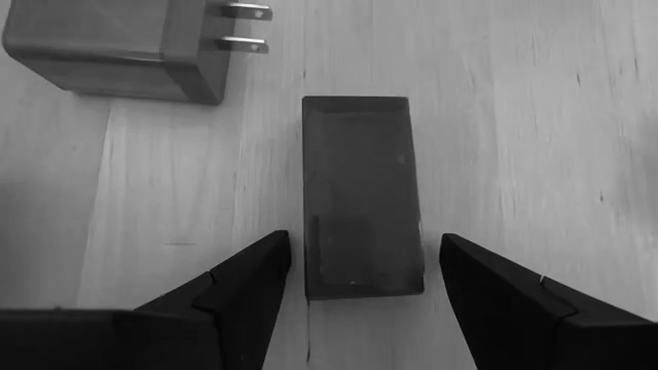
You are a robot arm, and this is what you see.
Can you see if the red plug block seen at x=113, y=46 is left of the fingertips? Yes.
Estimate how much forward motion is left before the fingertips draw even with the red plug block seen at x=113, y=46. 0.5 centimeters.
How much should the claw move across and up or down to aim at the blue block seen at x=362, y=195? Left by 0.1 centimeters / up by 2.0 centimeters.
